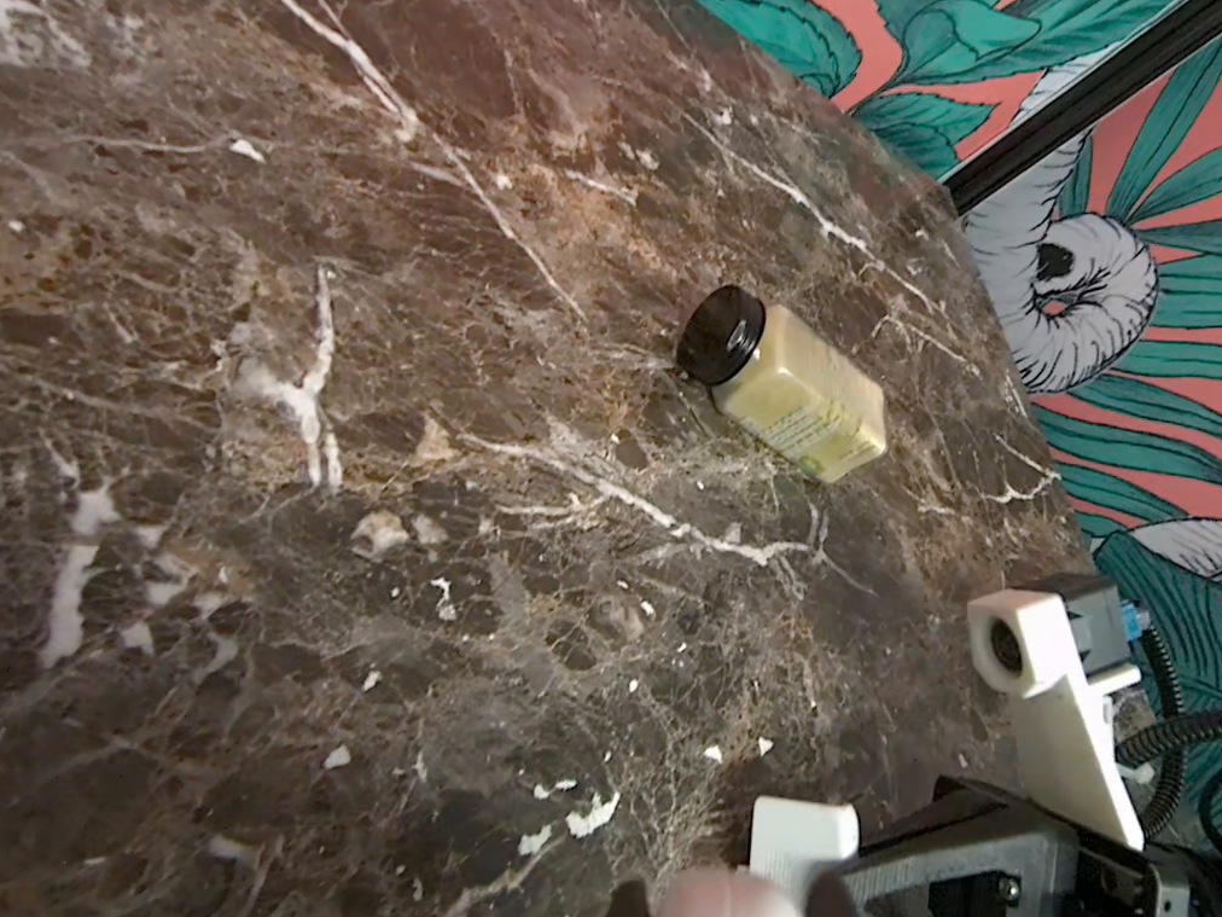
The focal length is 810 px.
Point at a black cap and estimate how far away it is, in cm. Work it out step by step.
Location: (722, 337)
Edges: (699, 381), (744, 290)
Apparent size = √((744 − 699)² + (381 − 290)²) = 102 px
Physical size ≈ 4.2 cm
Depth = focal length × physical size ÷ apparent size = 810 × 4.2 ÷ 102 = 33.4 cm
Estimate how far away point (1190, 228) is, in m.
0.728
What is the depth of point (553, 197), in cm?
35.5
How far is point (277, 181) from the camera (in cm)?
25.7
